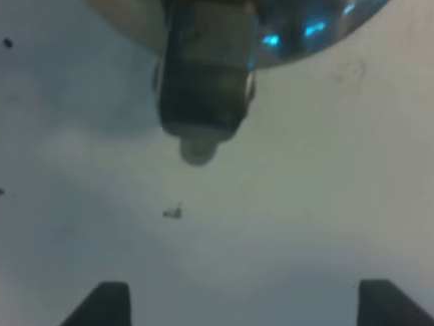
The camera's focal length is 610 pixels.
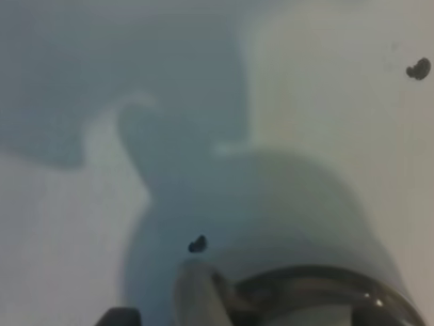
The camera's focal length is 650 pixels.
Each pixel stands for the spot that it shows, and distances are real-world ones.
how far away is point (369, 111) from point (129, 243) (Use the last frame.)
7.9 centimeters
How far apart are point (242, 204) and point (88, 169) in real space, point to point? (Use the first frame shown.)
6.1 centimeters
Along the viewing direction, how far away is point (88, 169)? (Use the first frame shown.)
23.4 centimeters
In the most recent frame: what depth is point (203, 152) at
18.4 centimeters
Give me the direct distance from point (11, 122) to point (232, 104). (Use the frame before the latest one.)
13.1 centimeters
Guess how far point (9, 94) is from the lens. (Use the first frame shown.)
22.1 centimeters
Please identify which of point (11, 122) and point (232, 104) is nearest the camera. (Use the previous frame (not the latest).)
point (232, 104)
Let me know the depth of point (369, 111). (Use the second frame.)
18.8 centimeters
